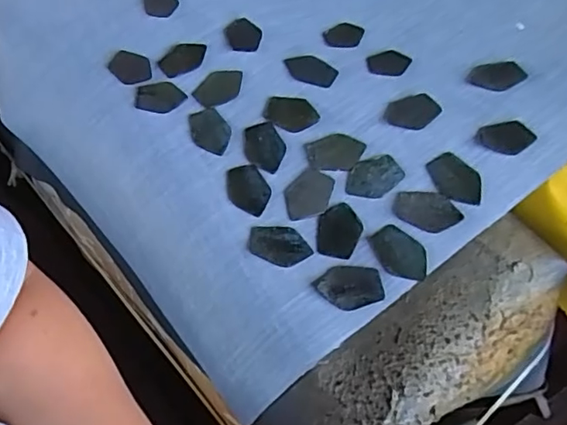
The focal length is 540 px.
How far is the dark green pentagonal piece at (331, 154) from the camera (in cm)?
51.1
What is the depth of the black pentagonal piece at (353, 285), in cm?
45.0
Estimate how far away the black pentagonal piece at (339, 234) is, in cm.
47.9
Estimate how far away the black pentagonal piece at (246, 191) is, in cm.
50.5
